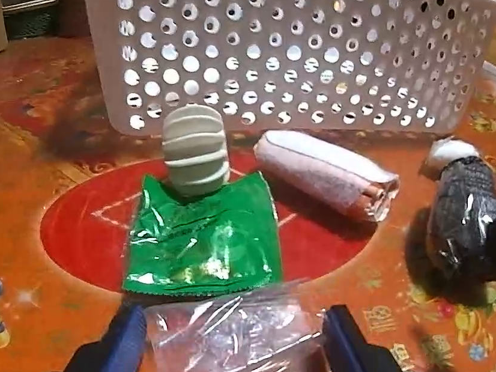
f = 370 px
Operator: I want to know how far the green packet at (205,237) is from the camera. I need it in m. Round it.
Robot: Its depth is about 0.15 m.
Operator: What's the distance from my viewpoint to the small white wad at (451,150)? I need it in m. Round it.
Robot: Its depth is about 0.21 m.
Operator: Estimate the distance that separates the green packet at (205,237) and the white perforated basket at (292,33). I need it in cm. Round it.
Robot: About 12 cm apart.
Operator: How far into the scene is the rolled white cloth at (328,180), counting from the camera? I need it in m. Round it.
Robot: Somewhere near 0.17 m.
